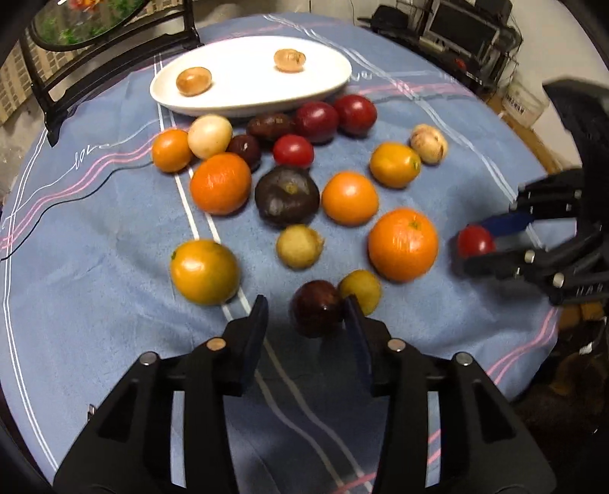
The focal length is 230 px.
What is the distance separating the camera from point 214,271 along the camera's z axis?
0.363 feet

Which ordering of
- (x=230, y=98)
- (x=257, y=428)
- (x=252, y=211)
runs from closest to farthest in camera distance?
1. (x=257, y=428)
2. (x=252, y=211)
3. (x=230, y=98)

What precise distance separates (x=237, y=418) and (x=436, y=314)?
0.462 feet

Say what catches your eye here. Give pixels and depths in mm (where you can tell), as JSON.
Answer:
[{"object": "blue cloth", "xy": [95, 288]}, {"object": "white oval plate", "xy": [251, 81], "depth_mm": 238}, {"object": "dark plum", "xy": [315, 309], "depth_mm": 114}, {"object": "cherry tomato", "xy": [293, 150], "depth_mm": 163}]

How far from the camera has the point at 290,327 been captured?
130mm

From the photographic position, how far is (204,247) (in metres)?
0.113

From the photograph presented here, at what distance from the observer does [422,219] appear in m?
0.129

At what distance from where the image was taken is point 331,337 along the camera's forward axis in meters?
0.127

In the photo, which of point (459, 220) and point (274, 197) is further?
point (459, 220)

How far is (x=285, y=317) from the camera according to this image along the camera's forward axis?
13.3cm

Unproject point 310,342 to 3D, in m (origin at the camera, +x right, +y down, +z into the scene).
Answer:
(0.004, 0.059, 0.126)

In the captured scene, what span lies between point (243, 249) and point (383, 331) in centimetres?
10.2

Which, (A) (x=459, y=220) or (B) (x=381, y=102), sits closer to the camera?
(A) (x=459, y=220)

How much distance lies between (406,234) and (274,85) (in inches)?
9.28

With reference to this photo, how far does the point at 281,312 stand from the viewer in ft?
0.440

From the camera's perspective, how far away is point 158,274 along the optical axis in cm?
13.5

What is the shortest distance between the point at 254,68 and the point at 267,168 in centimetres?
20.1

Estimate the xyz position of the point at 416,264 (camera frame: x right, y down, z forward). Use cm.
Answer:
(6.4, 1.4, 12.3)
